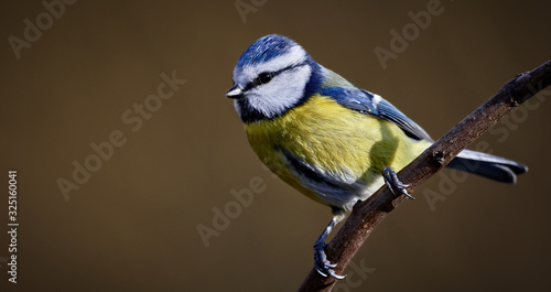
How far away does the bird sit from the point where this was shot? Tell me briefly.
The distance from the camera to the bird is 0.254 m.

